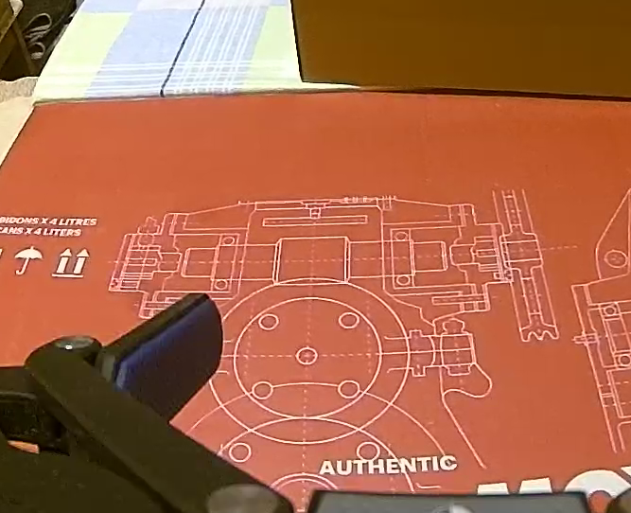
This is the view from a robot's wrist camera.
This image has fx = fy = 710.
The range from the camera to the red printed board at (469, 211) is 0.464 meters.
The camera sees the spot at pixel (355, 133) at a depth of 0.531 meters.
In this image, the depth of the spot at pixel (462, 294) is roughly 0.417 meters.
